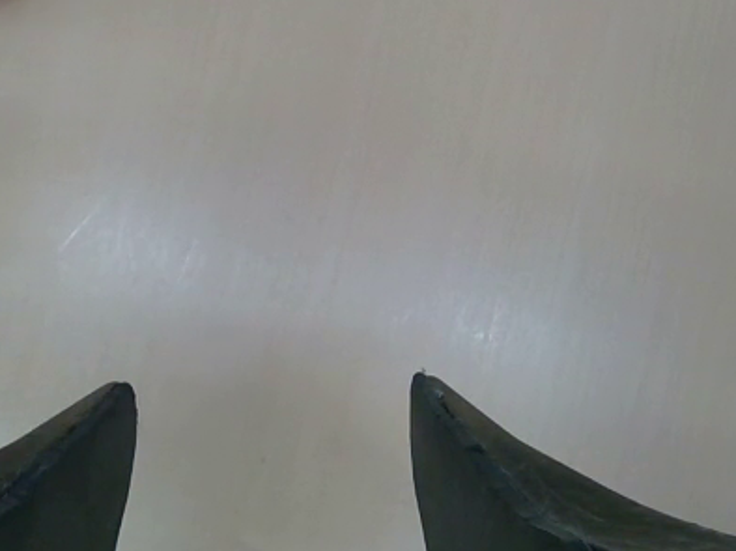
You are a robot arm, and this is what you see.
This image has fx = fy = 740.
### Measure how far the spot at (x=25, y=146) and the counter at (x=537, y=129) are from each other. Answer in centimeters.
They're about 21.2 centimeters apart.

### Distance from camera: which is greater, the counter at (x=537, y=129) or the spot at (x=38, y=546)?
Looks like the counter at (x=537, y=129).

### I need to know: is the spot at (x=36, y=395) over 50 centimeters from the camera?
No.

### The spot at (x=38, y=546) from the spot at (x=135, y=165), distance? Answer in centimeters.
About 23.4 centimeters apart.

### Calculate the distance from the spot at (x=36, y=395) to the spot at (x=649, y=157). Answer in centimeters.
~26.6 centimeters

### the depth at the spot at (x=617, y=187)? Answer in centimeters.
30.4 centimeters, roughly.

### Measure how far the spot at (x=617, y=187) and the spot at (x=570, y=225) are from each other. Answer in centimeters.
It comes to 2.4 centimeters.

